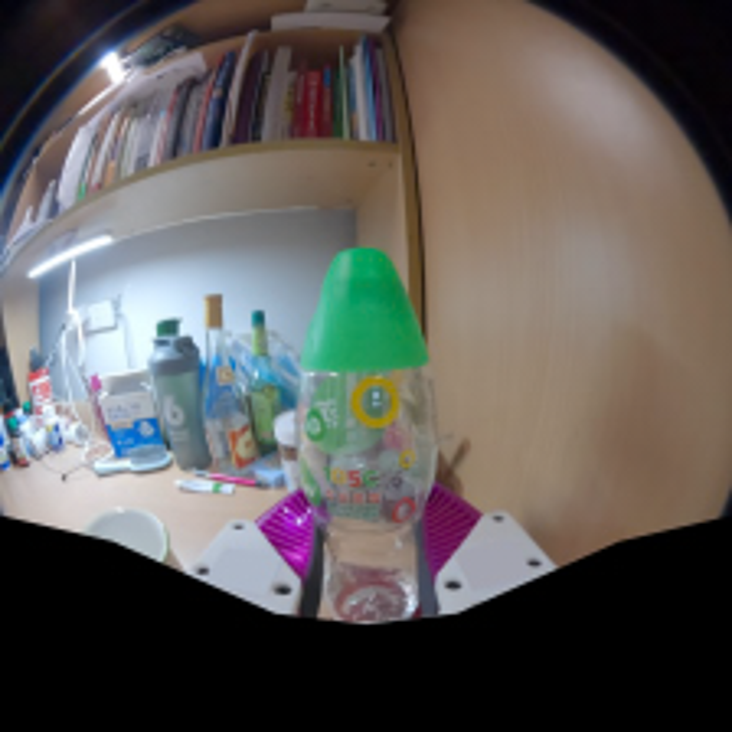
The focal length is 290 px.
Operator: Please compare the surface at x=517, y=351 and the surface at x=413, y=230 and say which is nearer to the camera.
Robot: The surface at x=517, y=351
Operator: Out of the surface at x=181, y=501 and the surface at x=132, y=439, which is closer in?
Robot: The surface at x=181, y=501
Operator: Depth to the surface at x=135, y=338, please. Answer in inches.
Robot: 21.9 inches
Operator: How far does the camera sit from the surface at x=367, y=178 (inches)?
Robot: 14.8 inches
